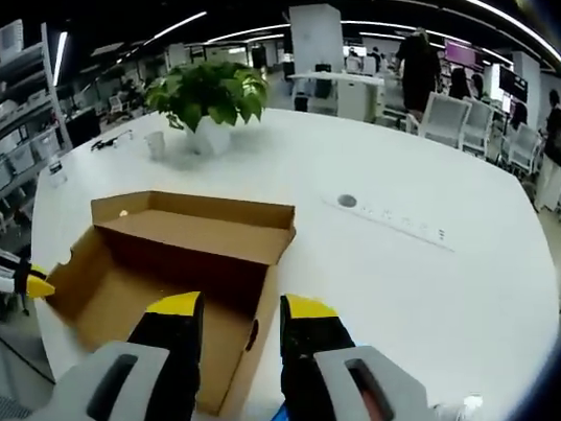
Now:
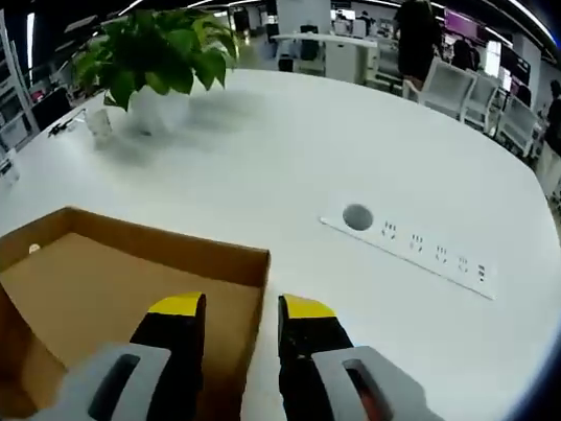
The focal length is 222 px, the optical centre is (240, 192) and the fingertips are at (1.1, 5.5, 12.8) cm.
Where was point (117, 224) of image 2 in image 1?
[189, 198]
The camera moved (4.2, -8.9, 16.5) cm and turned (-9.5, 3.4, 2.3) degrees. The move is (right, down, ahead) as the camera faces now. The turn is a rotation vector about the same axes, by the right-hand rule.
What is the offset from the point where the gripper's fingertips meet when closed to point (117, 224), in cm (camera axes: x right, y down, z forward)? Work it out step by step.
Match in image 1: (189, 198)
Lens distortion: too large to triangulate
Depth by eye ≈ 22.5 cm
Right of the camera ≈ -14.1 cm
Down from the camera ≈ 3.7 cm
Offset = (right, down, depth) - fingertips = (-14.1, 3.7, 22.5) - (1.1, 5.5, 12.8) = (-15.2, -1.8, 9.7) cm
Would closing now pinch that exact spot? no
